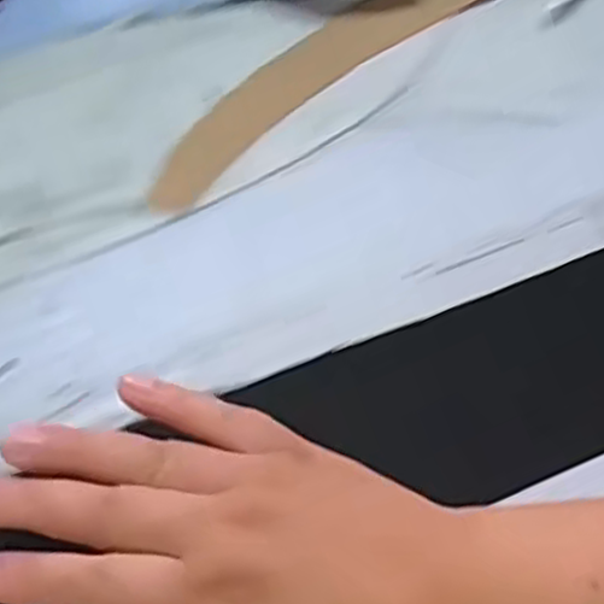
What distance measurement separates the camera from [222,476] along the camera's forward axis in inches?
11.06

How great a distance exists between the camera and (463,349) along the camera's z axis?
573 millimetres

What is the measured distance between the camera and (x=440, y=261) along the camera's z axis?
380mm

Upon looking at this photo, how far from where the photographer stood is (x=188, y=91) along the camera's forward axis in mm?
395

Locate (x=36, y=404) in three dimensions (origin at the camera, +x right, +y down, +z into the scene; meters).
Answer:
(-0.105, 0.041, 0.352)

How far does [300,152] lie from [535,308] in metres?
0.221

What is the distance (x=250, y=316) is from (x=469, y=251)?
9.9cm

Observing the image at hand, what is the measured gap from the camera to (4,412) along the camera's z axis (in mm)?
350

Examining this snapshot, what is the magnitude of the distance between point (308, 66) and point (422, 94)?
0.054 metres

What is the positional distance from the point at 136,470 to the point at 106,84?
0.186 meters

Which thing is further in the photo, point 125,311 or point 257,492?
point 125,311

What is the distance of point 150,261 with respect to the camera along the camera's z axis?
0.376 m

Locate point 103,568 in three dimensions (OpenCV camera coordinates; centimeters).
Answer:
(-5.9, 8.0, 26.3)

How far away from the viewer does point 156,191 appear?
1.263 ft

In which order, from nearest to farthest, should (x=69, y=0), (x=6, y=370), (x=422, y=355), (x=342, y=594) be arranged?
1. (x=342, y=594)
2. (x=6, y=370)
3. (x=69, y=0)
4. (x=422, y=355)

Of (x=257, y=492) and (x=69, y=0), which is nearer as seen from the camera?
(x=257, y=492)

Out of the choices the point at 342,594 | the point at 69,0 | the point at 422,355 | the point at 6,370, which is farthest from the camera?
the point at 422,355

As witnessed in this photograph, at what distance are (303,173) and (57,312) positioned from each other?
0.122 metres

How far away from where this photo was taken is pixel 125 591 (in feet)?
0.851

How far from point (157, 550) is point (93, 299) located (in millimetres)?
136

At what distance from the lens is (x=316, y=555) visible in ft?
0.866

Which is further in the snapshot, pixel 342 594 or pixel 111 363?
pixel 111 363

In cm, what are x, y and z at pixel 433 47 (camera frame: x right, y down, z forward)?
(6.1, -11.7, 41.1)
